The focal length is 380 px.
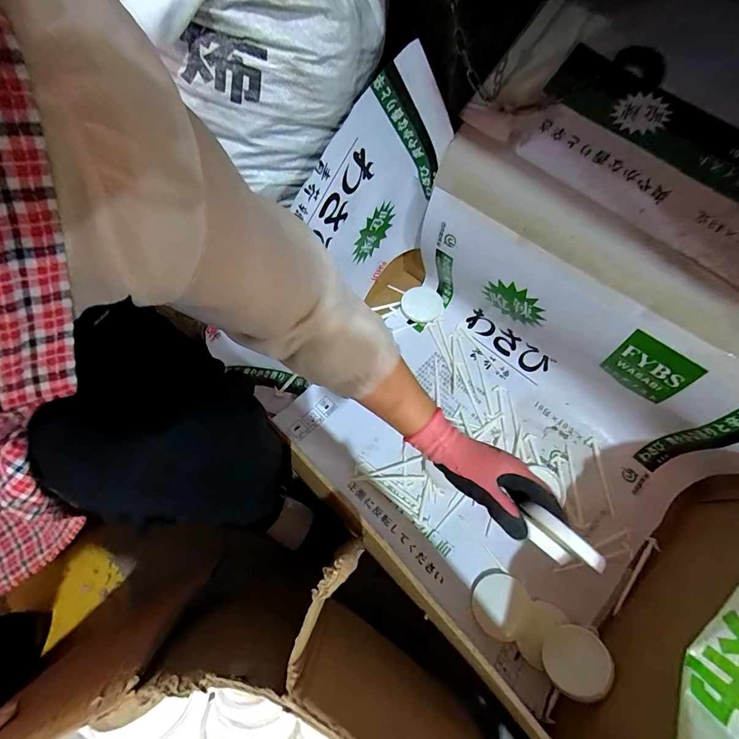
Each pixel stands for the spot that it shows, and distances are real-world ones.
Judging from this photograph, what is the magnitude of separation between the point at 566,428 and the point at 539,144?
45.1cm

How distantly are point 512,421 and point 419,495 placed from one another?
214 millimetres

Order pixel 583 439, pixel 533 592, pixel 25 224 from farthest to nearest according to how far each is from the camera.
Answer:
pixel 583 439
pixel 533 592
pixel 25 224

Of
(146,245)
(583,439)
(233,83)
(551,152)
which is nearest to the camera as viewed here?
(146,245)

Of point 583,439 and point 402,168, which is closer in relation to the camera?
point 402,168

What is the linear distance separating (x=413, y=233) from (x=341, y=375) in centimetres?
39.5

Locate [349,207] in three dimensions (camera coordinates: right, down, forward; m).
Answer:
(-0.029, -0.237, 0.559)

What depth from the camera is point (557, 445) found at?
0.659 metres

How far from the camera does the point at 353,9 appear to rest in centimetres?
37.8

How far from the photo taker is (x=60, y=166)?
0.526 ft

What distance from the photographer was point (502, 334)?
72.0cm

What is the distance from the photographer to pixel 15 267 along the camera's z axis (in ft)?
0.527

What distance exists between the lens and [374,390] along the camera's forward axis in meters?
0.406

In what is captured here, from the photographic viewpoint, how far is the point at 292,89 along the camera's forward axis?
1.360ft

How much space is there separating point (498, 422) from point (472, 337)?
6.93 inches

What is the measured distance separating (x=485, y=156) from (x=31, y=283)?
0.529 meters

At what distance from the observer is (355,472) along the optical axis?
0.645 m

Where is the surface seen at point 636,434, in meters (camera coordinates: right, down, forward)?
(0.444, 0.108, 0.633)

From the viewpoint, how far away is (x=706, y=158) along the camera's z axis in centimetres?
44.4

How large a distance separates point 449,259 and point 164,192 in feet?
1.768

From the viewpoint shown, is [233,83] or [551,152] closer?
[233,83]

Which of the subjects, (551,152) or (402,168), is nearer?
(551,152)

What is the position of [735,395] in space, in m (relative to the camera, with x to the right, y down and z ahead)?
(0.446, 0.032, 0.465)
